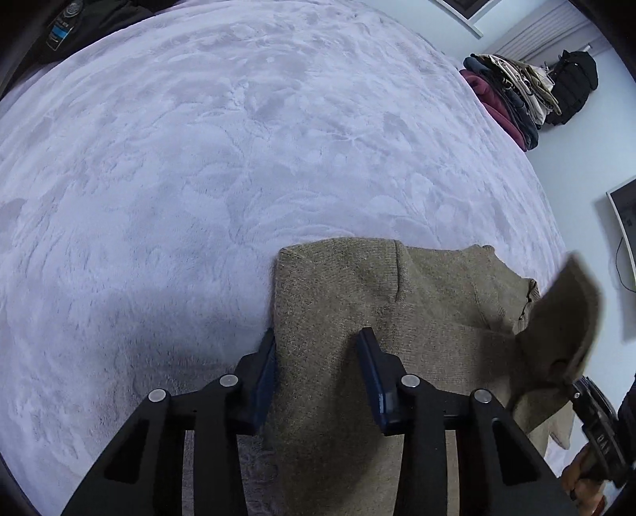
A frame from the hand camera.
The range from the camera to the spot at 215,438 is 5.0 cm.
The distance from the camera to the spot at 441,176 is 20.4 cm.
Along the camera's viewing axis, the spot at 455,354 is 14.2 cm out.
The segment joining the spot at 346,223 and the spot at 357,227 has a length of 0.8 cm.
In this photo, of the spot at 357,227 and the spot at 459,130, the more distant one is the spot at 459,130.
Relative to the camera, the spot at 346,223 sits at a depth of 14.8 cm.
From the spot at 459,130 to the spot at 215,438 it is 41.9 cm.
